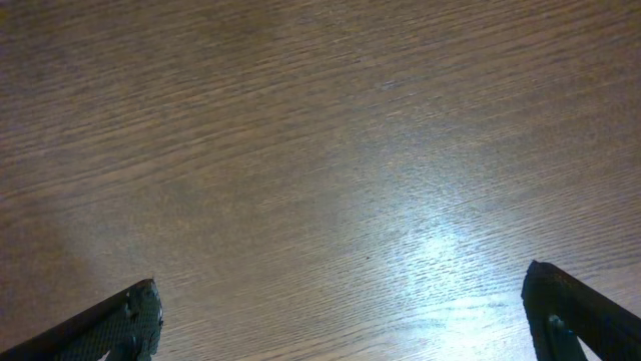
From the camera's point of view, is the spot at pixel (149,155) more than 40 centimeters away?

No

